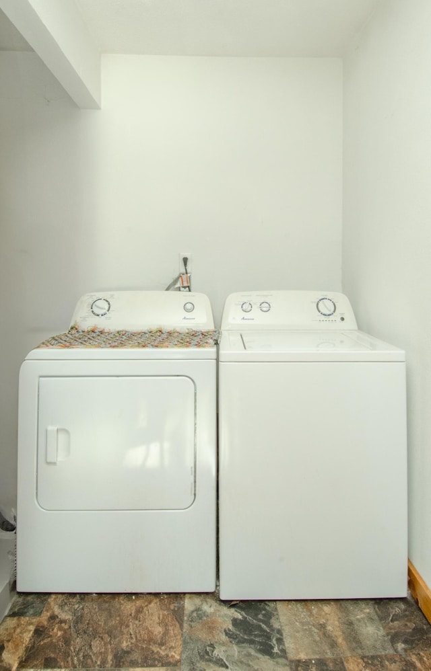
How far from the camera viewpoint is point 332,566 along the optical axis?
1.42m

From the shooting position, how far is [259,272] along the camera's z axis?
88.7 inches

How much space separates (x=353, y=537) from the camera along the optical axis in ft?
4.65

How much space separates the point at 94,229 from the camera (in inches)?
87.3

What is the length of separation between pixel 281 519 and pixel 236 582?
250 millimetres

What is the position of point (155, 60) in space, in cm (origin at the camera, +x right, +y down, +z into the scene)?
(-29, -134, 216)

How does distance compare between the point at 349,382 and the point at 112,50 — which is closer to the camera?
the point at 349,382

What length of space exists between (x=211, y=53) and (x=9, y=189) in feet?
3.86

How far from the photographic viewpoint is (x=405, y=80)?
1.51m

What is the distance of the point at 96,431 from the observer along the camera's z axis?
145 cm

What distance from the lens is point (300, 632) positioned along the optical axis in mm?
1308

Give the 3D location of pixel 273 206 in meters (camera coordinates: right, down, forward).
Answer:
(0.29, -0.64, 2.23)

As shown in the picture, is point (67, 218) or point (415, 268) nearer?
point (415, 268)

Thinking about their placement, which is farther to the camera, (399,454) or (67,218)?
(67,218)

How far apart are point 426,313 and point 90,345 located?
1098 millimetres

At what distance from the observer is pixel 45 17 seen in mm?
1422

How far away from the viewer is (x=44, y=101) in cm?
216

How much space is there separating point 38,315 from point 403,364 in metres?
1.71

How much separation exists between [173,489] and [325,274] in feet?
4.41

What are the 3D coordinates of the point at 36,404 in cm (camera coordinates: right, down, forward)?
(-59, 23, 146)

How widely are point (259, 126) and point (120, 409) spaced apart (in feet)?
5.13
